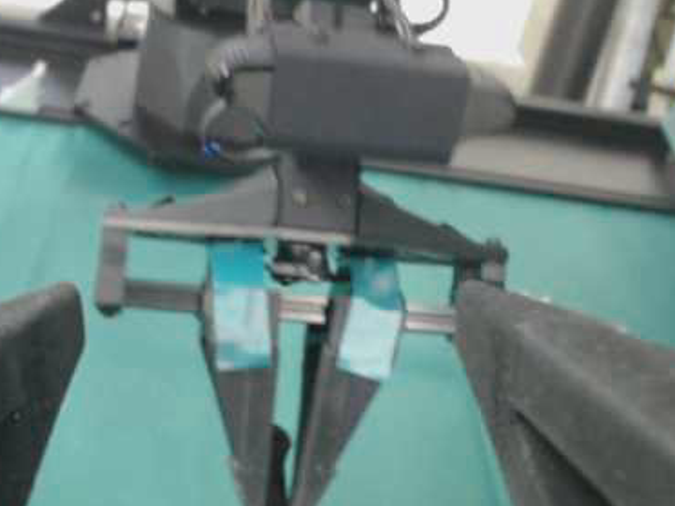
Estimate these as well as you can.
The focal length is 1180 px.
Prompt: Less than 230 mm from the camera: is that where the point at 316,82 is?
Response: no

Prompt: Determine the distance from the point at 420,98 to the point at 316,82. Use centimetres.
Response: Straight line: 2.9 cm.

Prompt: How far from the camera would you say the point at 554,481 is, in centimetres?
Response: 12.9 cm, roughly.

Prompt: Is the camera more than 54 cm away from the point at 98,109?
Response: yes

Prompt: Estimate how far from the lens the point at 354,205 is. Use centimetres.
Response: Around 36.0 cm.

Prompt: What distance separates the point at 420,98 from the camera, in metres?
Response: 0.327 m.

